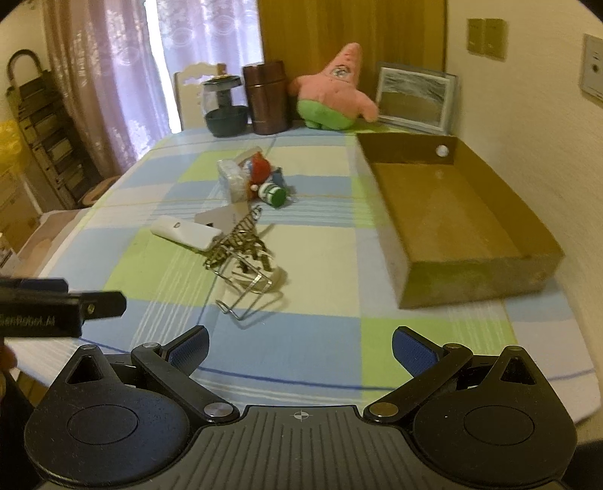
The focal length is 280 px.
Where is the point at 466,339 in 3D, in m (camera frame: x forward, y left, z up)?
(0.240, -0.166, -0.079)

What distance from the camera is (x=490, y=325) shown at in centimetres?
24.6

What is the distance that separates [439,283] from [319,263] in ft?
0.467

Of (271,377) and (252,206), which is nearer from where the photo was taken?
(271,377)

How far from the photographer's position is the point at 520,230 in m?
0.303

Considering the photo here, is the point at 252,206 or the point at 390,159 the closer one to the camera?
the point at 252,206

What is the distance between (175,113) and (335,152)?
1.414 metres

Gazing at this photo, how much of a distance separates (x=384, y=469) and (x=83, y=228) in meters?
0.617

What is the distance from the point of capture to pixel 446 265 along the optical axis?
23.1 cm

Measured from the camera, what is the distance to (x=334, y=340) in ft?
0.851

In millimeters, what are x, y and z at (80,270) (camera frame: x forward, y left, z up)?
(356, 358, -15)

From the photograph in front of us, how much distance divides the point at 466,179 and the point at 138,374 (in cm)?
55.3

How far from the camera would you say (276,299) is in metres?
0.302

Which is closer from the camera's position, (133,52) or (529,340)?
(529,340)

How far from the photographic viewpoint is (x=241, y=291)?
31.1 cm

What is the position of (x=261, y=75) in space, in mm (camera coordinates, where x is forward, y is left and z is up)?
(572, 95, 449)

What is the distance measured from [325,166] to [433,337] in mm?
381

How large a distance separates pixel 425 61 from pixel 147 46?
1560 mm

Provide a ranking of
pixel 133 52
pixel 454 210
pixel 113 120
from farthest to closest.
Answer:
pixel 113 120, pixel 133 52, pixel 454 210

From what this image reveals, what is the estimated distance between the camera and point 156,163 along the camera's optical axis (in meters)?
0.615

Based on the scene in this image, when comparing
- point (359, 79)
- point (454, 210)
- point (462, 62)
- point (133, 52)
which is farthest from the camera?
point (133, 52)

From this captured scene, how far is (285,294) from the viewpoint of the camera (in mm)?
306

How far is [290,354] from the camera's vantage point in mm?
253
